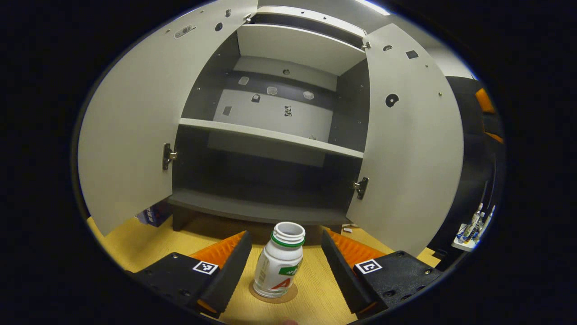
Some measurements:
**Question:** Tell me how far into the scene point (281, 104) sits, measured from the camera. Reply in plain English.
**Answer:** Relative to the camera, point (281, 104) sits at a depth of 21.4 inches.

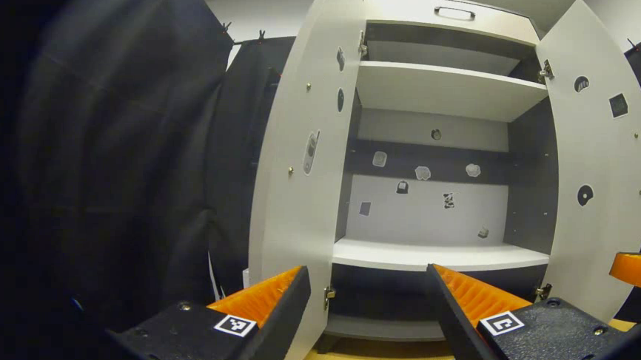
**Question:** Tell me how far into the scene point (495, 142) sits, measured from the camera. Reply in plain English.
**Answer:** Relative to the camera, point (495, 142) sits at a depth of 22.9 inches.

